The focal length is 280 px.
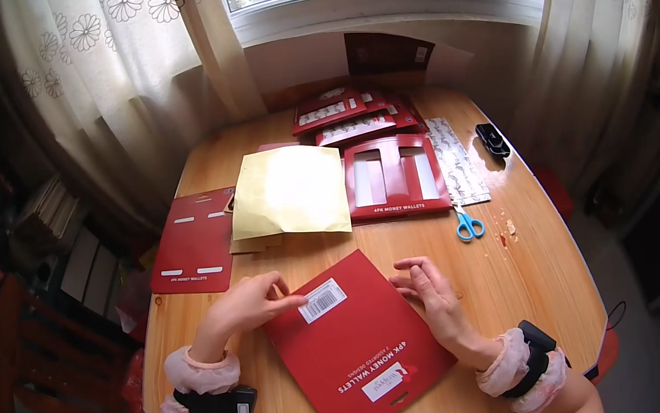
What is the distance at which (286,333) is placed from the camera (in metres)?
0.376

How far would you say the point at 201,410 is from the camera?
9.39 inches

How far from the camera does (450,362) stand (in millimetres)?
313

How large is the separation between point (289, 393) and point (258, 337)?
0.102m

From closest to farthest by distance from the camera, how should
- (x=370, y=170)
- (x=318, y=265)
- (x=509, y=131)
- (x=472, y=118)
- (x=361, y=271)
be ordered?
(x=361, y=271)
(x=318, y=265)
(x=370, y=170)
(x=472, y=118)
(x=509, y=131)

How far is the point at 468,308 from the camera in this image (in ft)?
1.184

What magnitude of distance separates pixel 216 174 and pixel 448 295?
0.584 m

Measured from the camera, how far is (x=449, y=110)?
2.223ft

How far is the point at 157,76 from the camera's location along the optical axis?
570mm

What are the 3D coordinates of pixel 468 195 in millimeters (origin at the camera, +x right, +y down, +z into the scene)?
(266, -20, 485)

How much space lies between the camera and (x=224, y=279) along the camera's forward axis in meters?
0.468

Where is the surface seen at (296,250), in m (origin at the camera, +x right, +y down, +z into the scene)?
(-0.060, 0.078, 0.484)

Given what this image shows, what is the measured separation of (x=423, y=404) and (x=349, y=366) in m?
0.120

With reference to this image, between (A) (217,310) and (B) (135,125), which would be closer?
(A) (217,310)

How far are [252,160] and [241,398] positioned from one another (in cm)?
45.4

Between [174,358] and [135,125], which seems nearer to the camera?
[174,358]

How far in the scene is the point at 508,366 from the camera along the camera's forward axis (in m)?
0.232

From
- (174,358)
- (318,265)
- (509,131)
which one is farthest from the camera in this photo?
(509,131)

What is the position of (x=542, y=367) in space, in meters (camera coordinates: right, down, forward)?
(0.268, 0.206, 0.226)

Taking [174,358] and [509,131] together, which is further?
[509,131]

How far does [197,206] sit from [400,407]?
57.6 centimetres

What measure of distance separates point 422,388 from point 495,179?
16.77 inches

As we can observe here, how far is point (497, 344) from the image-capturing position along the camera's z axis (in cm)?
26.5
